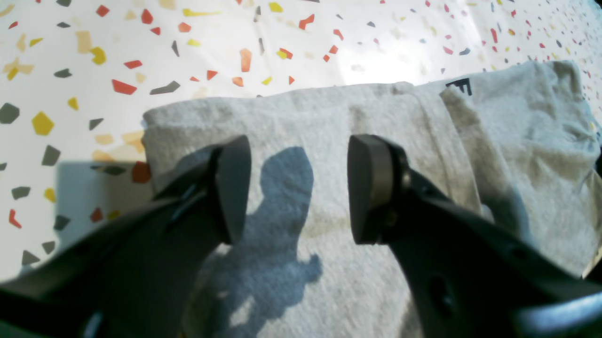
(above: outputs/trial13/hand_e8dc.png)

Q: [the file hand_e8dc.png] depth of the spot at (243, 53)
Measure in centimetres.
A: 20.0
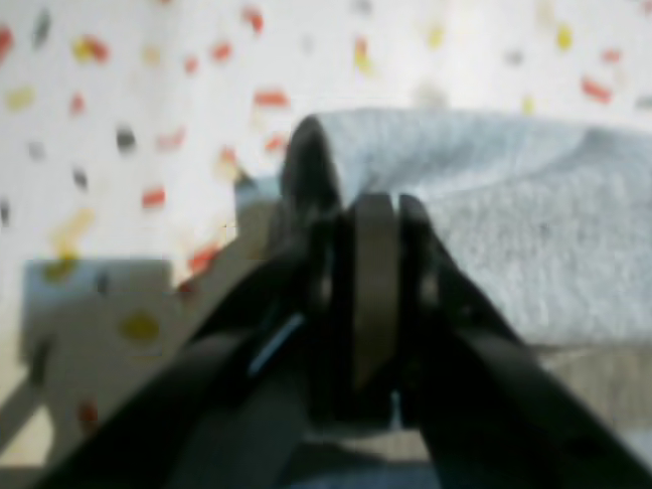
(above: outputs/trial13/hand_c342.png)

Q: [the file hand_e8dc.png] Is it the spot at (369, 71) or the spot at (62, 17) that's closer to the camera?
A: spot at (62, 17)
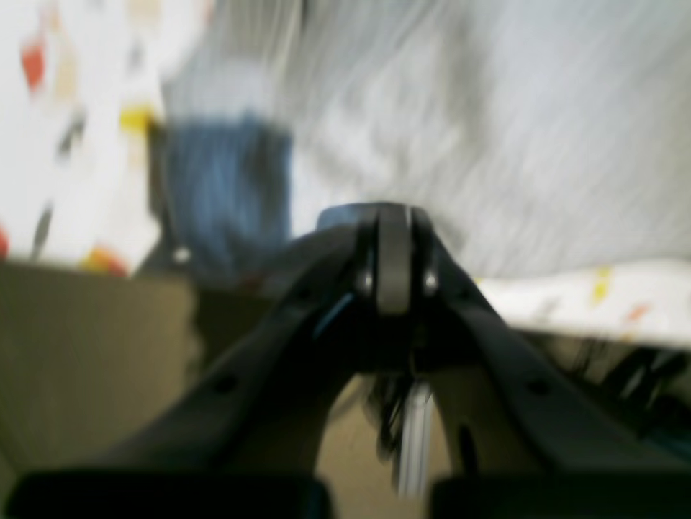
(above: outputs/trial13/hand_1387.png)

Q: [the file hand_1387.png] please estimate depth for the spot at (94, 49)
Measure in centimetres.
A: 13.7
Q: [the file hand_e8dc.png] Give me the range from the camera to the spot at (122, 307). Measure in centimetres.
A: 5.5
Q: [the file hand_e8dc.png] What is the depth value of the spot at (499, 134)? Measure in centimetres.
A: 24.2
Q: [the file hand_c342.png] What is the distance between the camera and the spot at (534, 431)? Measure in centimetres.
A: 6.1
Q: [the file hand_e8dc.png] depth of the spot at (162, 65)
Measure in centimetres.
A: 17.9
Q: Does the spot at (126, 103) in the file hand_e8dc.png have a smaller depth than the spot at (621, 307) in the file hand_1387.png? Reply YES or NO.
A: NO
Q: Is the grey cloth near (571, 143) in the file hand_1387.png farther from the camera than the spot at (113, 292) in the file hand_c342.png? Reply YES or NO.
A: NO
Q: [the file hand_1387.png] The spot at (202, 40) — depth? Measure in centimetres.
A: 13.7
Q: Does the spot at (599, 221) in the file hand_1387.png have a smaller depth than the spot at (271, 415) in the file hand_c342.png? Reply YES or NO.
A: NO
